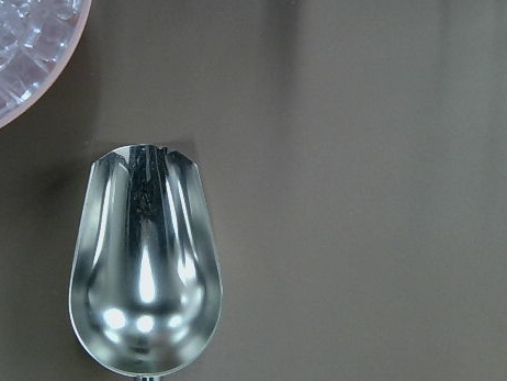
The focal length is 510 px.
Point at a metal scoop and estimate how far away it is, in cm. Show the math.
Location: (146, 288)
Edges: (70, 282), (220, 302)
Size in the image = sqrt((220 - 70)**2 + (302 - 282)**2) = 151 px
Actual size ~ 9.7 cm
Distance = focal length * actual size / size in the image = 510 * 9.7 / 151 = 32.8 cm
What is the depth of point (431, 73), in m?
0.361
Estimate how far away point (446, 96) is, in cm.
36.3
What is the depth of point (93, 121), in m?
0.351
